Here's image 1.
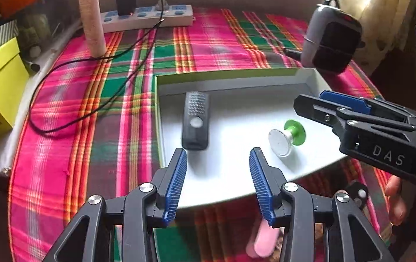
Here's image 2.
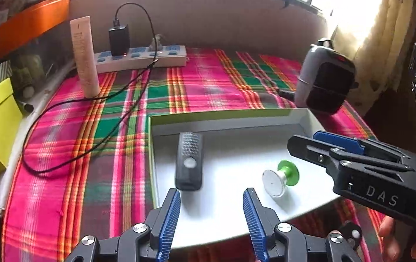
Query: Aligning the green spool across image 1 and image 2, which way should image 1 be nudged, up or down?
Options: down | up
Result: down
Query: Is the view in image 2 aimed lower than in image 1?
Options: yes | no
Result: no
